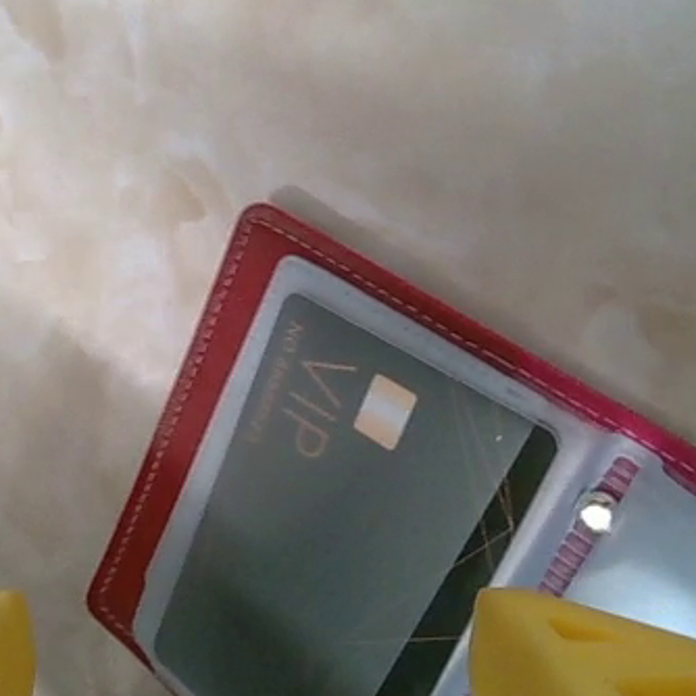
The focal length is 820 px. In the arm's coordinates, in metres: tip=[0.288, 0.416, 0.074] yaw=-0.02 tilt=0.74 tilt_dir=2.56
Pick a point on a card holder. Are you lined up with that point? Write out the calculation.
Card holder: at (636, 528)
Where the gripper would land, going straight down: (444, 514)
Gap right in the picture ≈ 0.029 m
Gap up in the picture ≈ 0.003 m
Picture right, in the arm's axes = (cos(yaw), sin(yaw)) = (cos(-0.02), sin(-0.02)) = (1.000, -0.020)
Picture up, in the arm's axes = (-sin(yaw), cos(yaw)) = (0.020, 1.000)
Move = gap right × picture right + gap up × picture up = 0.029 × (1.000, -0.020) + 0.003 × (0.020, 1.000) = (0.029, 0.002) m
New position = tip + move = (0.288, 0.416) + (0.029, 0.002) = (0.317, 0.418) m
Distance to move = √(0.029² + 0.002²) = 0.029 m
Lined up (within 0.02 m)? 0.029 ≥ 0.02, so no
